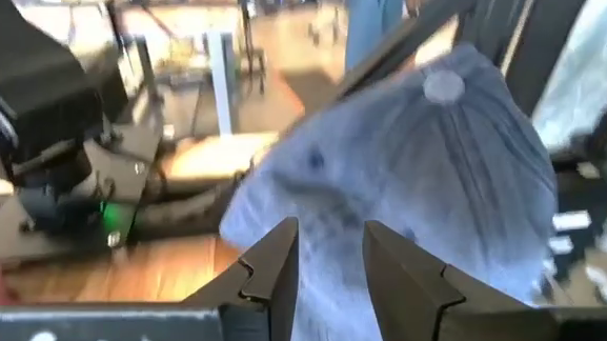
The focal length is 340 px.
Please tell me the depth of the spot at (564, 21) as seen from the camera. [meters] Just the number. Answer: 1.406
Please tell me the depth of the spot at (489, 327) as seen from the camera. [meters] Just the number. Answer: 0.047
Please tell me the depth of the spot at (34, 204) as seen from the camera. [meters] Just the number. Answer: 0.285
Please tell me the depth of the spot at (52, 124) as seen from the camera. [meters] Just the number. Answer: 0.249
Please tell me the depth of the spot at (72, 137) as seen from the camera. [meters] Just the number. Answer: 0.269
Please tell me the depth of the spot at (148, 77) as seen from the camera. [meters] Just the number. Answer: 2.282
